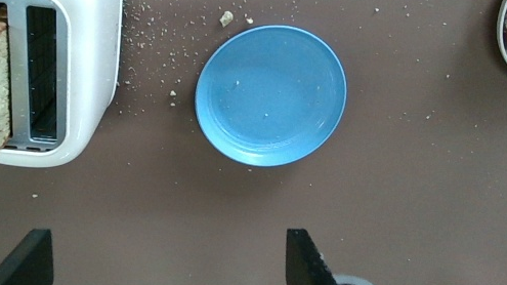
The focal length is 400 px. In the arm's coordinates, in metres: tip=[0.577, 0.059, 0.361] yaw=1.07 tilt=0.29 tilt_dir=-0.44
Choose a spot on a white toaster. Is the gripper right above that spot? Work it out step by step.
White toaster: pixel (85, 2)
Spot straight below the gripper: (182, 30)
Offset right in the image ~ -0.078 m
Offset up in the image ~ 0.063 m
Image right, in the arm's axes = (cos(yaw), sin(yaw)) = (cos(1.07), sin(1.07)) = (0.480, 0.877)
Image up, in the arm's axes = (-sin(yaw), cos(yaw)) = (-0.877, 0.480)
Move = offset right * image right + offset up * image up = -0.078 * (0.480, 0.877) + 0.063 * (-0.877, 0.480) = (-0.093, -0.038) m
Goal = tip + move = (0.577, 0.059) + (-0.093, -0.038) = (0.484, 0.021) m
Distance to move = sqrt((-0.093)**2 + (-0.038)**2) = 0.100 m
Lined up (within 0.02 m)? 0.100 >= 0.02, so no
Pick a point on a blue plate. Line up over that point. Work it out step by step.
Blue plate: pixel (271, 94)
Spot straight below the gripper: (182, 30)
Offset right in the image ~ 0.118 m
Offset up in the image ~ -0.090 m
Image right, in the arm's axes = (cos(yaw), sin(yaw)) = (cos(1.07), sin(1.07)) = (0.480, 0.877)
Image up, in the arm's axes = (-sin(yaw), cos(yaw)) = (-0.877, 0.480)
Move = offset right * image right + offset up * image up = 0.118 * (0.480, 0.877) + (-0.090) * (-0.877, 0.480) = (0.136, 0.060) m
Goal = tip + move = (0.577, 0.059) + (0.136, 0.060) = (0.713, 0.119) m
Distance to move = sqrt(0.136**2 + 0.060**2) = 0.149 m
Already lined up (within 0.02 m)? 0.149 >= 0.02, so no
